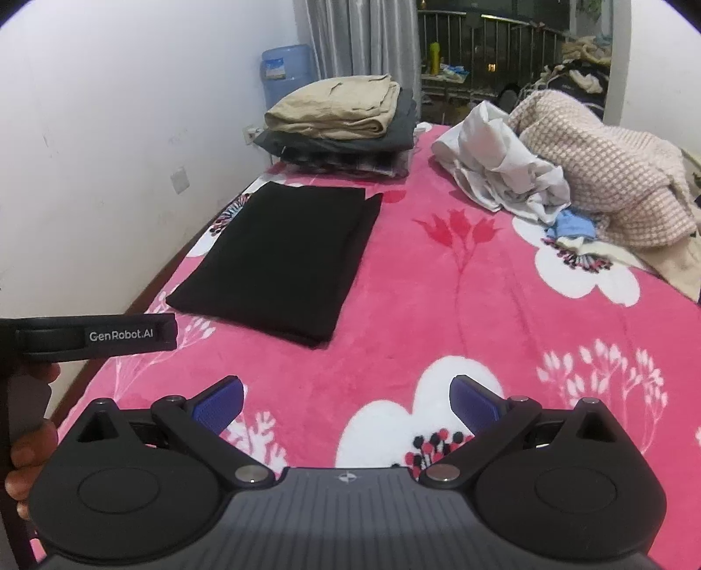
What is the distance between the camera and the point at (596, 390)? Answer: 0.250 meters or so.
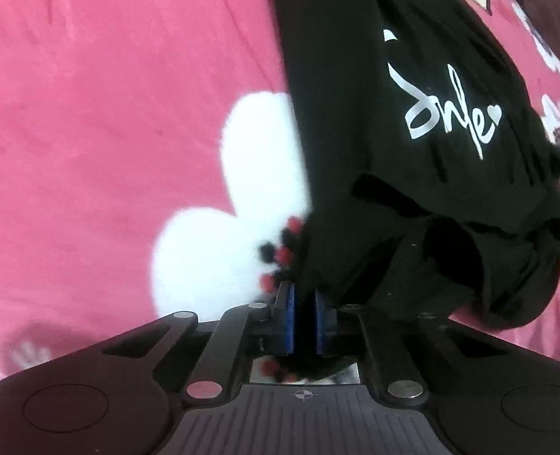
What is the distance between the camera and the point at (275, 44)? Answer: 0.187 meters or so.
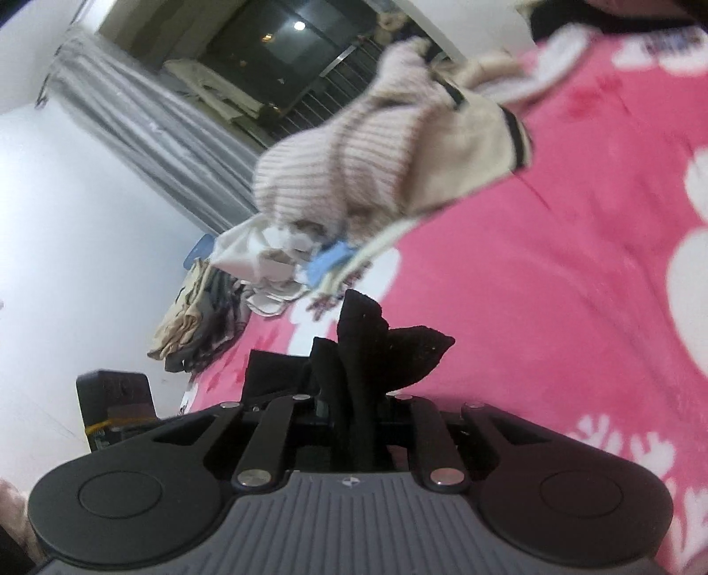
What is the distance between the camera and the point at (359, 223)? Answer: 0.430 meters or so.
